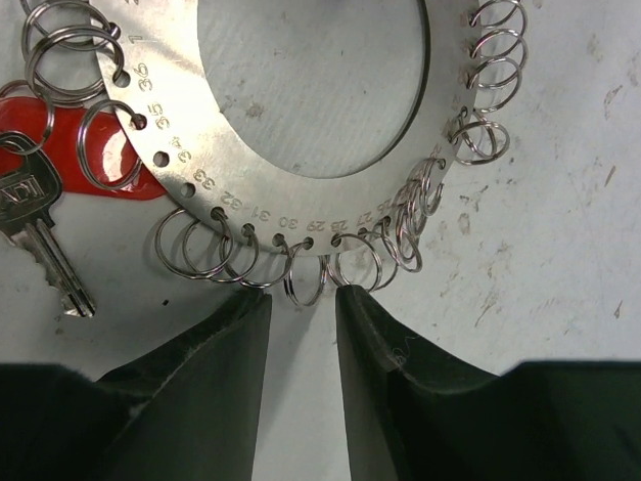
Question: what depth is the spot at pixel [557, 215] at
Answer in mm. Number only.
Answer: 229

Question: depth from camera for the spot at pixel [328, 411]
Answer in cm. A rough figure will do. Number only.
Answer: 18

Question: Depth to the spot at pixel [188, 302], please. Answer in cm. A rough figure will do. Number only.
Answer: 14

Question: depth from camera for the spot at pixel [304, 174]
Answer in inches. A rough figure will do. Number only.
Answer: 6

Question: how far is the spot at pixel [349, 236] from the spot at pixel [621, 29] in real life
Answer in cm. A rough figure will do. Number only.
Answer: 18

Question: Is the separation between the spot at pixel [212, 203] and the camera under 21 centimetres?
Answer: yes

